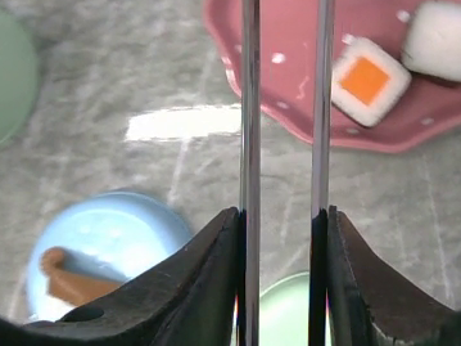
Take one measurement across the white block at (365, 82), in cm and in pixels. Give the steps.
True size ≈ 4.0 cm
Opposite edges: (344, 110), (387, 54)
Apparent size = √((387 - 344)² + (110 - 54)²) = 71 px
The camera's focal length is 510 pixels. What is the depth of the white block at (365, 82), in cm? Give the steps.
Depth = focal length × true size / apparent size = 510 × 4.0 / 71 = 28.7 cm
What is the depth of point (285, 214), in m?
0.319
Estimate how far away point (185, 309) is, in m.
0.079
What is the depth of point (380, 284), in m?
0.090
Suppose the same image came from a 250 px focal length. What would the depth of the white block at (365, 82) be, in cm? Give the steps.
Depth = focal length × true size / apparent size = 250 × 4.0 / 71 = 14.1 cm
